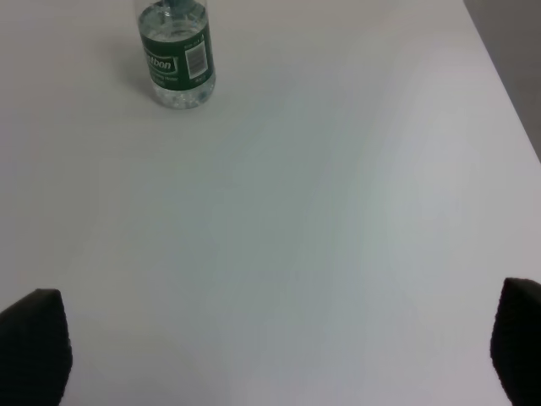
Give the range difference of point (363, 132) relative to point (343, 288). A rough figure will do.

It's 94 millimetres farther away.

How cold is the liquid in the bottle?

I can't tell its temperature from a photo.

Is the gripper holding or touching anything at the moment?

No, nothing

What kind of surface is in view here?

A plain white tabletop

